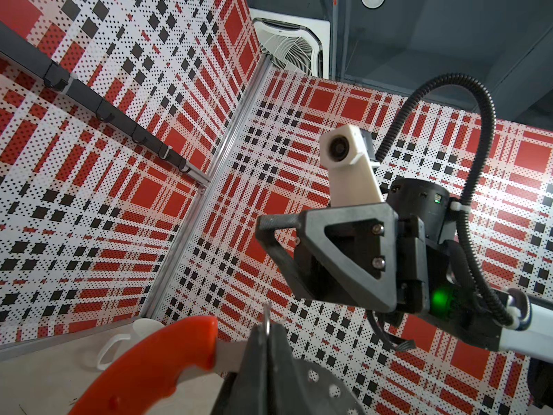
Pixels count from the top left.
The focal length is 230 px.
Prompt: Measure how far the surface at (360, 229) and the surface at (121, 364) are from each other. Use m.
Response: approx. 0.150 metres

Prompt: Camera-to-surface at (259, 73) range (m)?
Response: approx. 0.852 metres

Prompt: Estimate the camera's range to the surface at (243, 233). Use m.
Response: approx. 0.766 metres

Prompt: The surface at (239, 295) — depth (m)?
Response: approx. 0.726 metres

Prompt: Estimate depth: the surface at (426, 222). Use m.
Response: approx. 0.230 metres

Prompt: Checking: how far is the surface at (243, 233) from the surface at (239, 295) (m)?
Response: approx. 0.181 metres

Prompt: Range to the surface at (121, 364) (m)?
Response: approx. 0.099 metres

